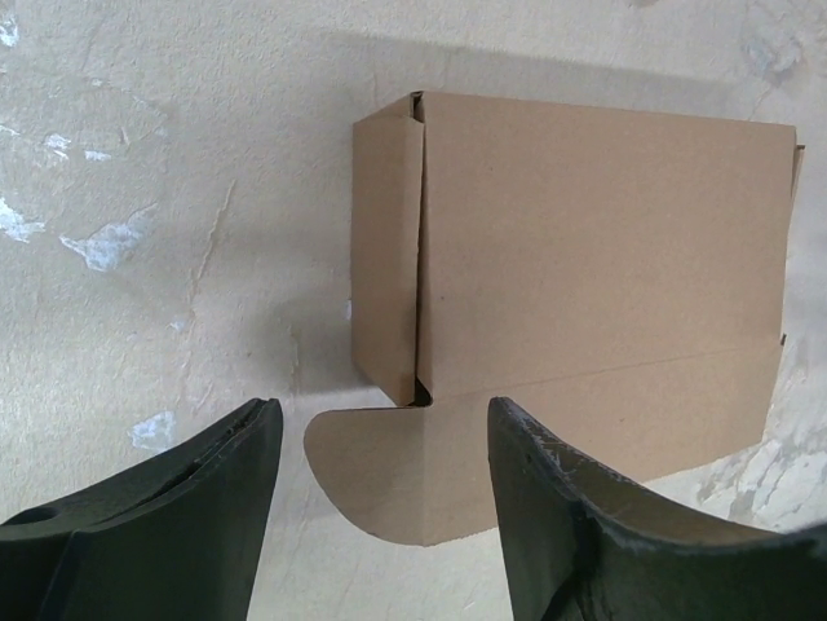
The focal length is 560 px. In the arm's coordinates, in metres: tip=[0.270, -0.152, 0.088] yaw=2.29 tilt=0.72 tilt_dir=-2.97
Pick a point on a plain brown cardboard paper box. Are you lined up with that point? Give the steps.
Plain brown cardboard paper box: pixel (569, 239)
Where the gripper would land, going straight down: (308, 338)
Offset right in the picture ≈ 0.075 m
Offset up in the picture ≈ 0.041 m
Picture right, in the arm's axes = (cos(yaw), sin(yaw)) = (cos(2.29), sin(2.29)) = (-0.659, 0.752)
Picture up, in the arm's axes = (-sin(yaw), cos(yaw)) = (-0.752, -0.659)
Move = offset right × picture right + offset up × picture up = 0.075 × (-0.659, 0.752) + 0.041 × (-0.752, -0.659) = (-0.080, 0.029) m
Target = tip + move = (0.270, -0.152) + (-0.080, 0.029) = (0.190, -0.123) m
Distance to move = √((-0.080)² + 0.029²) = 0.085 m
Lined up (within 0.02 m)? 0.085 ≥ 0.02, so no
